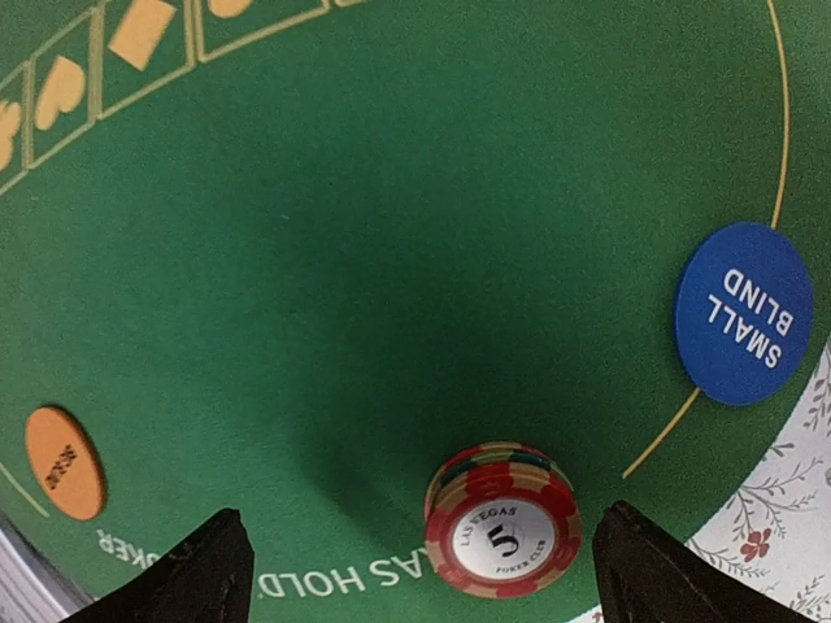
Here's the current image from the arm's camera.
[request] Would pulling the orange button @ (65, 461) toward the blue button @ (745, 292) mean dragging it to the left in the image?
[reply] no
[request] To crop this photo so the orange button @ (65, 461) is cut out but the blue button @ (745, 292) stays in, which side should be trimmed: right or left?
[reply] left
